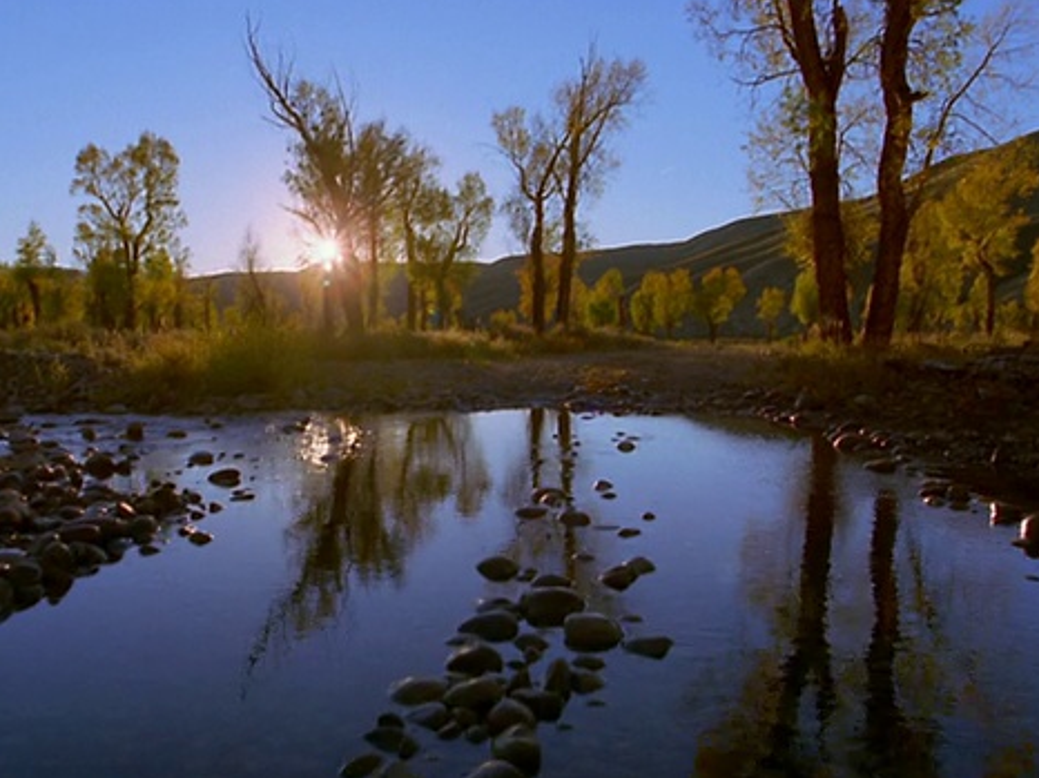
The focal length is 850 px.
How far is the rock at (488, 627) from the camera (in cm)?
440.2
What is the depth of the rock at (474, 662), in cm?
394.1
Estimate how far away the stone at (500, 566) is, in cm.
543.8
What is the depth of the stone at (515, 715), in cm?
338.7
